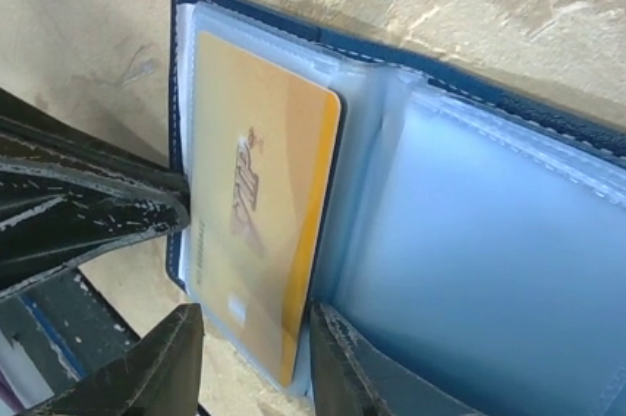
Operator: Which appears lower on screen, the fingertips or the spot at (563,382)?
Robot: In the 2D image, the spot at (563,382) appears lower than the fingertips.
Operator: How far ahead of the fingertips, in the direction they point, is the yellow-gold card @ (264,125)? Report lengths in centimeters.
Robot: Estimated 2.7 centimeters.
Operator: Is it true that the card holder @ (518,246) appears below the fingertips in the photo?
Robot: No.
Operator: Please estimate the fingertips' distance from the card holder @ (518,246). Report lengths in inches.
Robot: Distance is 2.8 inches.
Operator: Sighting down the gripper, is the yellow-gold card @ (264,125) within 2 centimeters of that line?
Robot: No.
